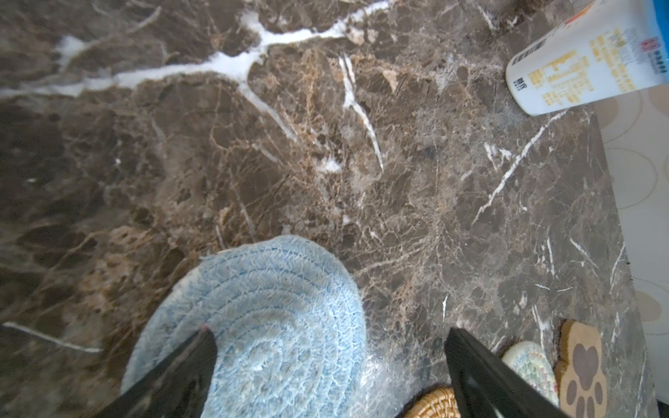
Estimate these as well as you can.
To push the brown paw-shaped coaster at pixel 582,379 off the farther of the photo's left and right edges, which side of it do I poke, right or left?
Right.
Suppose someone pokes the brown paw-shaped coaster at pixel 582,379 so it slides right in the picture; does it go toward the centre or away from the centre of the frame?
Away from the centre.
